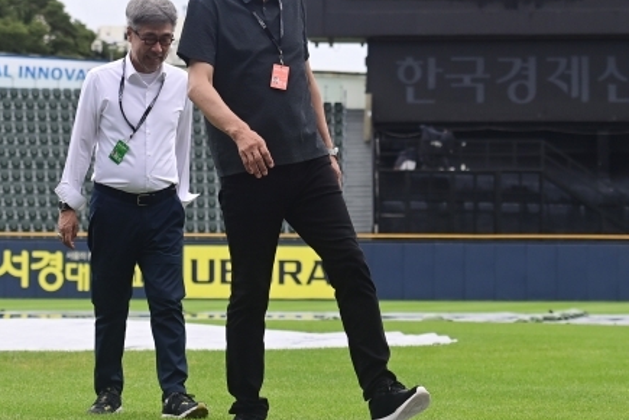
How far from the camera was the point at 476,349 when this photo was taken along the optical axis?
13299 millimetres

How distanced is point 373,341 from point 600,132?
21890mm

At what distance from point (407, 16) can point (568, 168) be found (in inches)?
184

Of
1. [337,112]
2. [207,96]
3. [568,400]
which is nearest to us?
[207,96]

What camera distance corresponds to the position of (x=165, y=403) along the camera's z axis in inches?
274

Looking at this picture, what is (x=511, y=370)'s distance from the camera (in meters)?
10.9

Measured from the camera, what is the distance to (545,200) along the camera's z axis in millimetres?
27657

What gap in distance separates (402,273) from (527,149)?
3.13m

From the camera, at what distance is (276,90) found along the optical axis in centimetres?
586

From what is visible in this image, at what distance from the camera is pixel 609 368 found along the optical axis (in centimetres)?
1104

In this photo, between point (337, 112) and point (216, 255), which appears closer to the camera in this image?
point (216, 255)

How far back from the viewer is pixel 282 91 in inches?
231

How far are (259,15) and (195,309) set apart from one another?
17.5 meters

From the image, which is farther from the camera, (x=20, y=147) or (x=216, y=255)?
(x=20, y=147)

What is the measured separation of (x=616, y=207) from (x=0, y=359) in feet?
59.9

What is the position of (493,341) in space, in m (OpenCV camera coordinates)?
(1.63, 1.19, 14.88)

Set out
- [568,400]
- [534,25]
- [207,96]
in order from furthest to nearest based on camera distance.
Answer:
[534,25]
[568,400]
[207,96]

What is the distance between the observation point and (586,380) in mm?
9859

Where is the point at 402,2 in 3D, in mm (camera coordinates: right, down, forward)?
(1359, -3198, 25016)

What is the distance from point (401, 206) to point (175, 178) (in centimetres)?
2048

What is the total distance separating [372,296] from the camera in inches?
232

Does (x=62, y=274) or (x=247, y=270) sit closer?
(x=247, y=270)

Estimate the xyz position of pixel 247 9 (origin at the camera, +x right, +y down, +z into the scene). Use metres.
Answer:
(-0.24, -0.73, 5.92)
